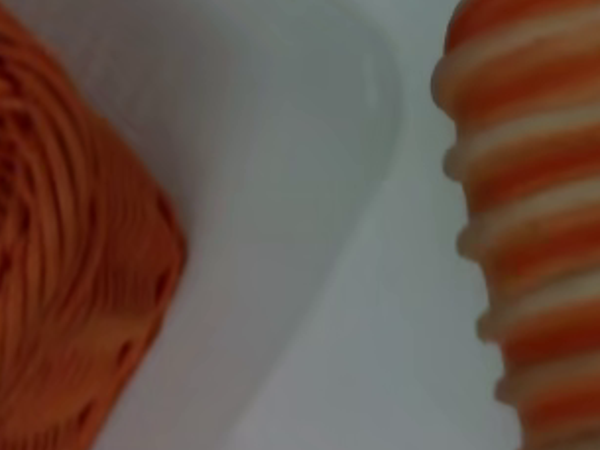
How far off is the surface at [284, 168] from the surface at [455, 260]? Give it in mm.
approximately 54 millimeters
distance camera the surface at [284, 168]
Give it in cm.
approximately 31 centimeters
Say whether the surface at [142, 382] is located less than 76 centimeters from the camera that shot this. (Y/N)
Y
